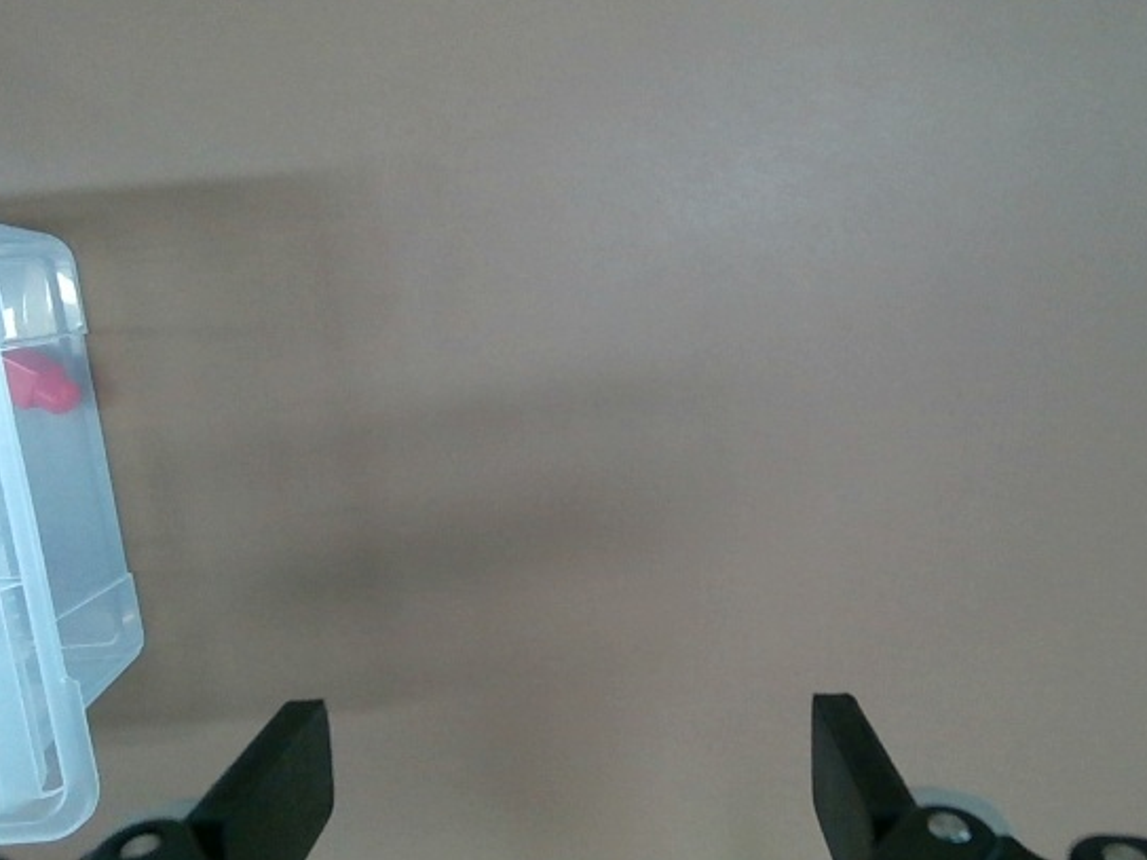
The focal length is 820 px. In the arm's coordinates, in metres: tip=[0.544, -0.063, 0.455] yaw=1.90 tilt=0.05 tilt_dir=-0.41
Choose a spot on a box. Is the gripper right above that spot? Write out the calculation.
Box: at (41, 601)
Spot straight below the gripper: (626, 399)
Offset right in the picture ≈ -0.330 m
Offset up in the picture ≈ -0.086 m
Picture right, in the arm's axes = (cos(yaw), sin(yaw)) = (cos(1.90), sin(1.90)) = (-0.323, 0.946)
Picture up, in the arm's axes = (-sin(yaw), cos(yaw)) = (-0.946, -0.323)
Move = offset right · picture right + offset up · picture up = -0.330 · (-0.323, 0.946) + (-0.086) · (-0.946, -0.323) = (0.188, -0.284) m
Target = tip + move = (0.544, -0.063) + (0.188, -0.284) = (0.732, -0.347) m
Length of the move = √(0.188² + (-0.284)²) = 0.341 m
Lined up (within 0.02 m)? 0.341 ≥ 0.02, so no
